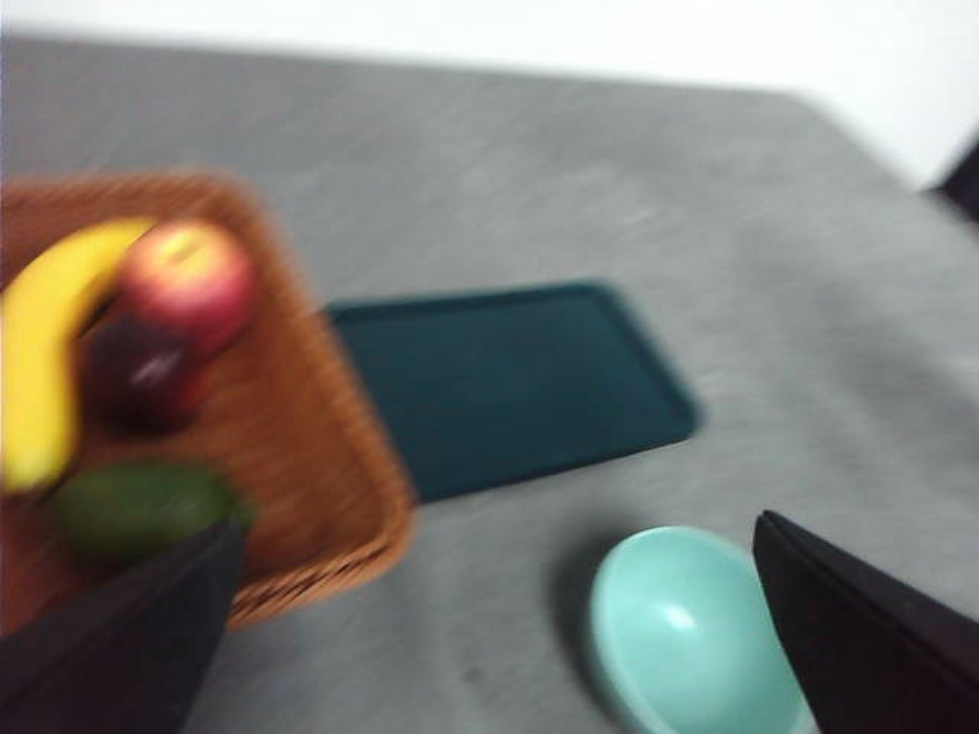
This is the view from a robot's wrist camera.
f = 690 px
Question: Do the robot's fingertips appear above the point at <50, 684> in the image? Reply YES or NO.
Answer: YES.

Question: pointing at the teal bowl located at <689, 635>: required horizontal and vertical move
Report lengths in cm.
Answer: Right by 10.7 cm, then down by 21.3 cm.

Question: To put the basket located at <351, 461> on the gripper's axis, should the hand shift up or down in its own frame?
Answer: Down.

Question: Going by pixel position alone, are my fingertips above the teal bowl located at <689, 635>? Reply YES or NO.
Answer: YES.

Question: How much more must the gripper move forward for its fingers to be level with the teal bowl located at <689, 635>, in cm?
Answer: ~21.6 cm.

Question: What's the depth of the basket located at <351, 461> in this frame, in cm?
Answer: ~36.1 cm.

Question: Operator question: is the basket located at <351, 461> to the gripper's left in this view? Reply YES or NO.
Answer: YES.

